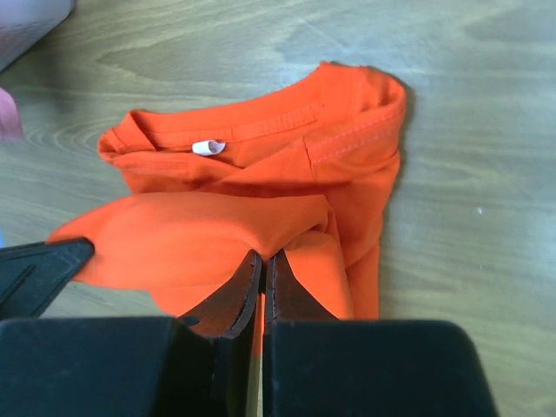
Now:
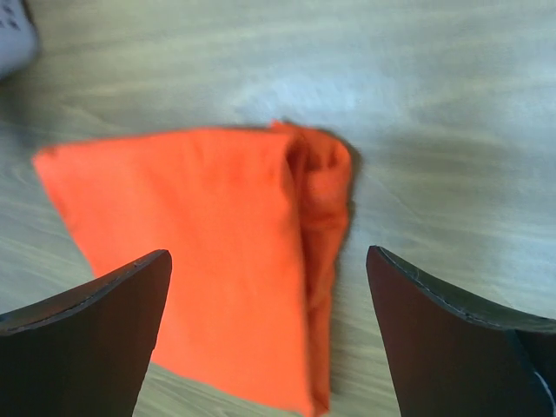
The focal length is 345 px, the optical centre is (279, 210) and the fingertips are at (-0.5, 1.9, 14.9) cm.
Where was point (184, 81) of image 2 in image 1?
[224, 25]
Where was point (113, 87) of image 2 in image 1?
[149, 39]
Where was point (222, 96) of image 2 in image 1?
[265, 39]
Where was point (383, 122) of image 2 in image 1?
[436, 47]
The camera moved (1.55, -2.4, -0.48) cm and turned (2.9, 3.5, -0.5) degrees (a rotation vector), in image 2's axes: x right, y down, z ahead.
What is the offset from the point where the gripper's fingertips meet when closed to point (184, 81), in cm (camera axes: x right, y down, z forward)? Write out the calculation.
Same point in image 1: (224, 25)
Lens distortion: small
Without the rotation = (224, 25) rotated by (-2.9, -3.5, 0.5) degrees = (205, 44)
Shift in y = 44 − 81 = -37 px
Pixels from centre = 44 − 210 = -166 px
Depth = (focal length × move down − pixels from centre × move ahead) ÷ shift = (345 × (-2.4) − (-166) × (-0.48)) ÷ (-37) = (-828 − 79.68) ÷ (-37) = -907.68 ÷ (-37) = 24.5 cm
Right of the camera = (x − centre x) × depth ÷ focal length = (184 − 279) × 24.5 ÷ 345 = -6.7 cm
Down from the camera = (y − centre y) × depth ÷ focal length = (81 − 210) × 24.5 ÷ 345 = -9.2 cm
From the fingertips = (right, down, depth) − fingertips = (-6.7, -9.2, 24.5) − (-0.5, 1.9, 14.9) = (-6.2, -11.1, 9.6) cm
Would the fingertips close on that exact spot? no
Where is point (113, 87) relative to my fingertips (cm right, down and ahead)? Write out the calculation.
Same point in image 1: (149, 39)
Lens distortion: small
Without the rotation = (149, 39) rotated by (-2.9, -3.5, 0.5) degrees = (129, 55)
Shift in y = 55 − 87 = -32 px
Pixels from centre = 55 − 210 = -155 px
Depth = (focal length × move down − pixels from centre × move ahead) ÷ shift = (345 × (-2.4) − (-155) × (-0.48)) ÷ (-32) = (-828 − 74.4) ÷ (-32) = -902.4 ÷ (-32) = 28.2 cm
Right of the camera ≈ -13.8 cm
Down from the camera ≈ -10.2 cm
From the fingertips = (right, down, depth) − fingertips = (-13.8, -10.2, 28.2) − (-0.5, 1.9, 14.9) = (-13.3, -12.1, 13.3) cm
Would the fingertips close on that exact spot? no
